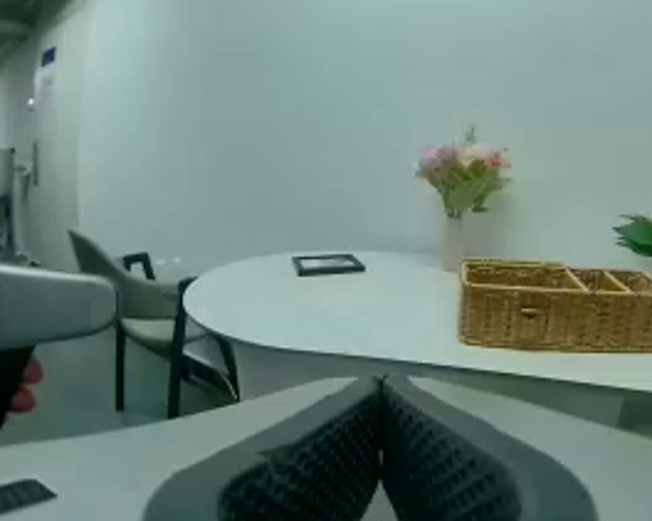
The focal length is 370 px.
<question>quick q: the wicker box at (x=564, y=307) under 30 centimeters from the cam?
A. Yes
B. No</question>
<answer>B.</answer>
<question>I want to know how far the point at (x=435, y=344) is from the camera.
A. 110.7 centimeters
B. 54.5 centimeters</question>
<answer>B.</answer>
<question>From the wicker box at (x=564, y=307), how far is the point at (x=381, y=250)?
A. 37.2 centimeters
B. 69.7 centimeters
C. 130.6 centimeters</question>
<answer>B.</answer>
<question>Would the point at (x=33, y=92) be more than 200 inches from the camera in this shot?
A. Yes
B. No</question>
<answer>B.</answer>
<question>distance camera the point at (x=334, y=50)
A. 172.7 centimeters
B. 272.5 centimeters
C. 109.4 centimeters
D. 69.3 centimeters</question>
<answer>C.</answer>
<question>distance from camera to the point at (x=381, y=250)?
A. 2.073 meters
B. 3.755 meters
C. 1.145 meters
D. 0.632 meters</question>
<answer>C.</answer>
